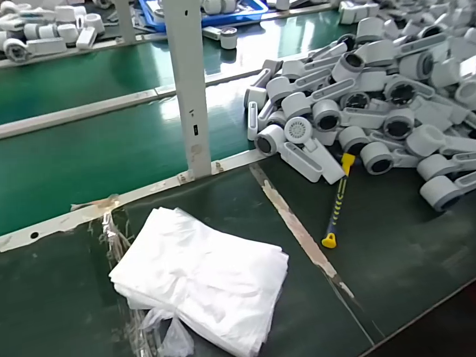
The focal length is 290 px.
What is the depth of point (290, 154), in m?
0.621
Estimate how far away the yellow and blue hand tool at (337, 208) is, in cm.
60.1
